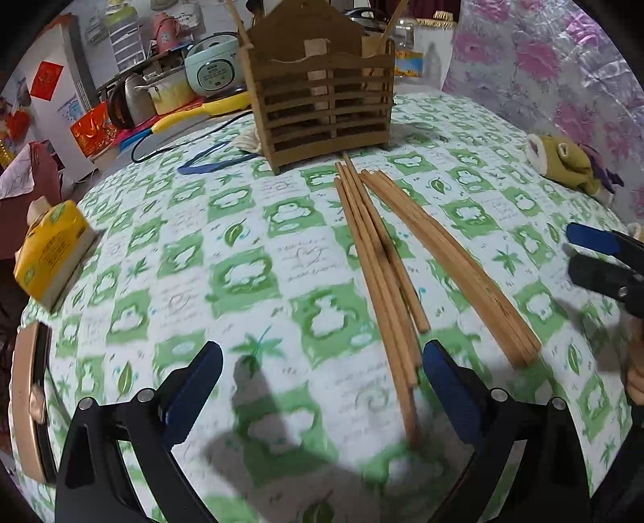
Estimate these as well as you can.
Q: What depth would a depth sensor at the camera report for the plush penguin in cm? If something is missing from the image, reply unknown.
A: unknown
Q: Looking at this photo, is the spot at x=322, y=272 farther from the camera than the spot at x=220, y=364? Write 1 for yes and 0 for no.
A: 1
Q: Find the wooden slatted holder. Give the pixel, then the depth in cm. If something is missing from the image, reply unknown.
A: x=322, y=109, 20.3cm
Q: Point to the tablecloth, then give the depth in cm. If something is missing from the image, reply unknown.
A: x=250, y=278, 15.6cm
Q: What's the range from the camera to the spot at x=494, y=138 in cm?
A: Depth: 29.6cm.
